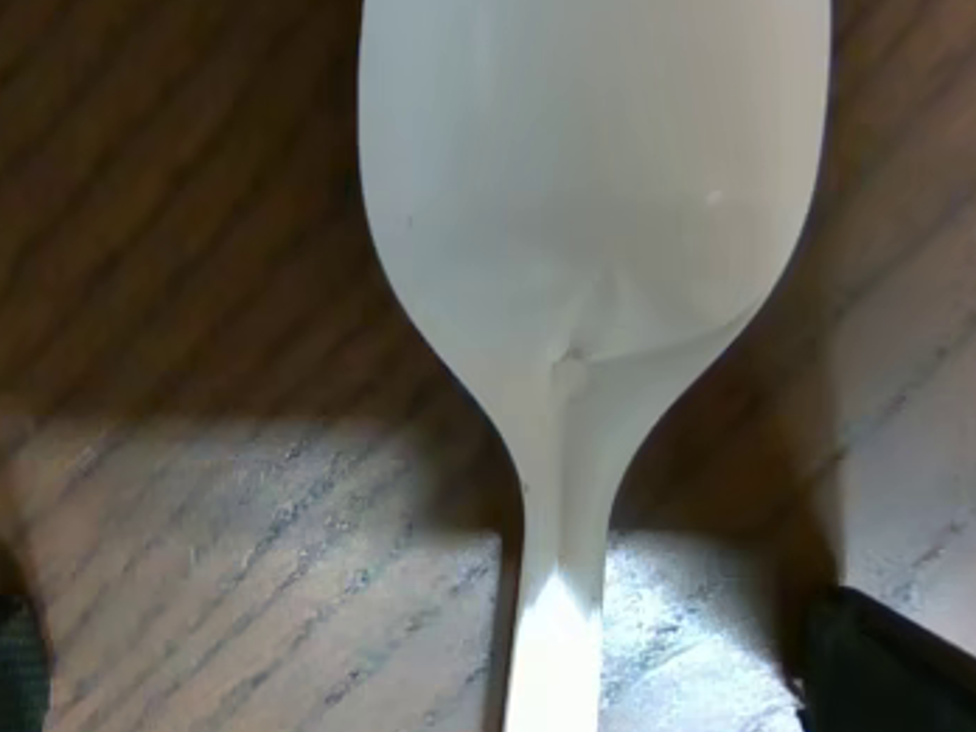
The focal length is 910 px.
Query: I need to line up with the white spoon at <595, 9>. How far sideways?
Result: Right 15 mm.
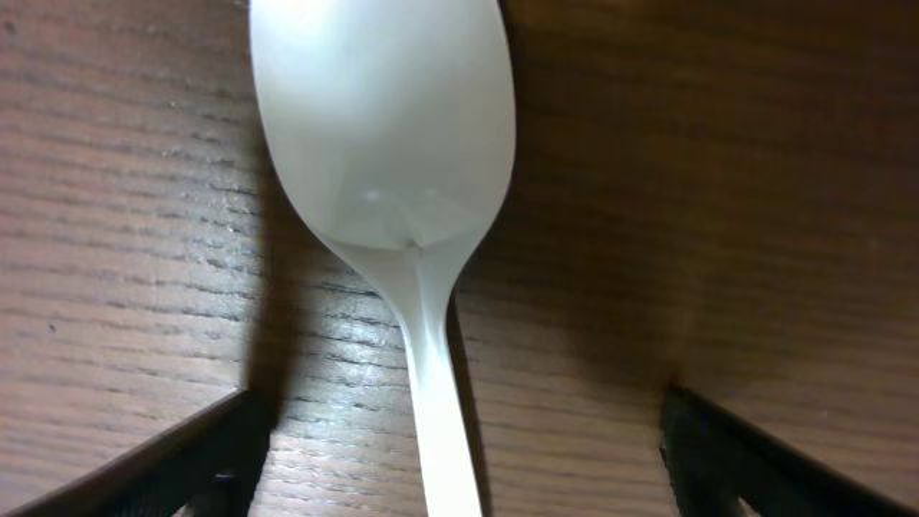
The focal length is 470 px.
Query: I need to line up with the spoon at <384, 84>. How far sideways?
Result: Left 10 mm.
